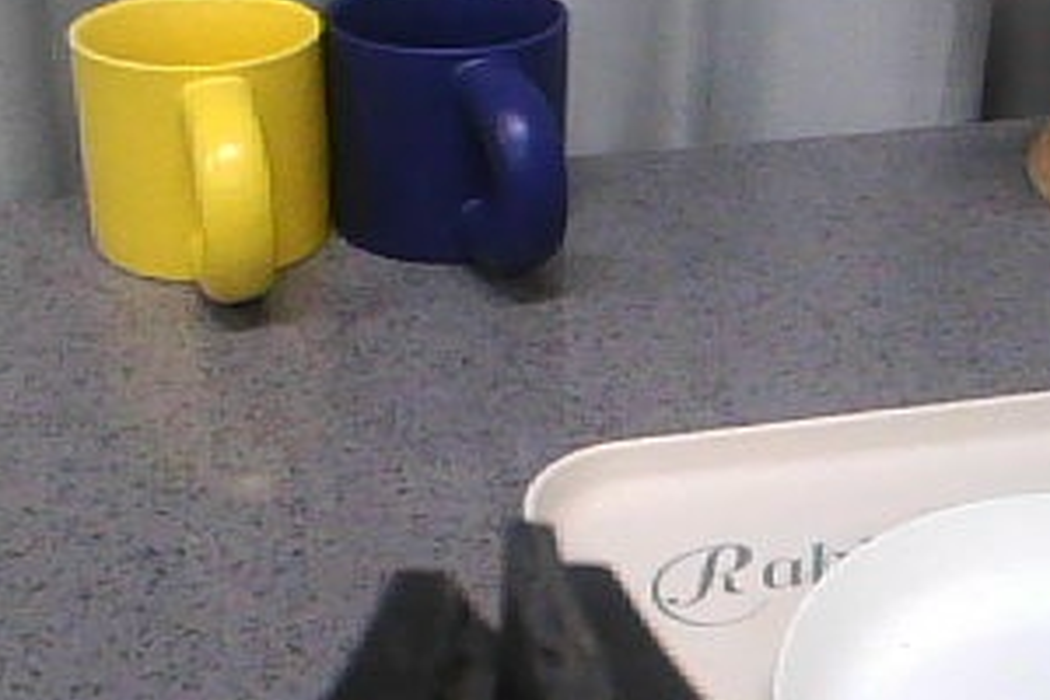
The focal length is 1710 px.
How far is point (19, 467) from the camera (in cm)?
49.7
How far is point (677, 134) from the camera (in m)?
0.72
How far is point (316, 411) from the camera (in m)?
0.52
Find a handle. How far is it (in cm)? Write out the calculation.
Pixel: (222, 113)
Edge pixels: (220, 77), (239, 300)
Span in pixels = √((239 − 220)² + (300 − 77)²) = 224 px
Actual span ≈ 7.4 cm
Distance from the camera = focal length × actual span ÷ span in pixels = 1710 × 7.4 ÷ 224 = 56.5 cm
